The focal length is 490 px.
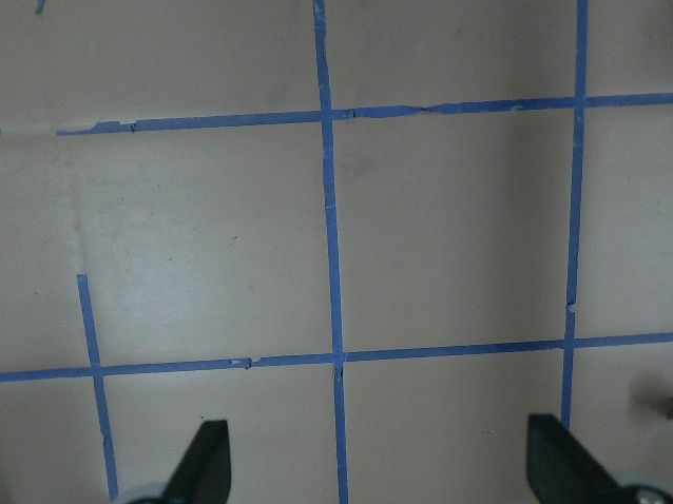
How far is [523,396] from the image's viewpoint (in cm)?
51.6

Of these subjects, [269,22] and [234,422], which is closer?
[269,22]

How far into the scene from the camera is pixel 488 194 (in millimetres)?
473

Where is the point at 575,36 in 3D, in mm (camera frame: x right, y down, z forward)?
(218, -197, 446)

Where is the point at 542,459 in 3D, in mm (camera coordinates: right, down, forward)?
(57, 57, 134)

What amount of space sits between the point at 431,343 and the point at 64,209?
15.05 inches

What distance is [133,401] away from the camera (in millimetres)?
508

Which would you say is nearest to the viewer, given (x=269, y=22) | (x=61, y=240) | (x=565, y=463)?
(x=565, y=463)

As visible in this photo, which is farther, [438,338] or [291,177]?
[438,338]

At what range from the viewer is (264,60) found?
1.460 ft

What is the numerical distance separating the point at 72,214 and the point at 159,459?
26.9 cm

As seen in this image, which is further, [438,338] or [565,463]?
[438,338]

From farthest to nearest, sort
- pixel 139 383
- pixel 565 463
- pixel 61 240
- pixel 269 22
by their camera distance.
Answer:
pixel 139 383 → pixel 61 240 → pixel 269 22 → pixel 565 463

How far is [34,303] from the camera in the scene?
48.5cm

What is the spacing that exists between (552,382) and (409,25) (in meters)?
0.383

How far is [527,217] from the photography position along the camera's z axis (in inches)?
18.84

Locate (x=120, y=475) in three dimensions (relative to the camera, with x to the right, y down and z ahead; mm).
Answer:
(-231, 239, 524)

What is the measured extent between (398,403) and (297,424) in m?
0.108

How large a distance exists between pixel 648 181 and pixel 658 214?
35 mm

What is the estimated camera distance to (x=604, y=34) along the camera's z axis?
44.6 cm

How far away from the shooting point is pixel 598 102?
1.503ft

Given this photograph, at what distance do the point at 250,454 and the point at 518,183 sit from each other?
39.1 centimetres

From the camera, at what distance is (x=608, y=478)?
0.112 m
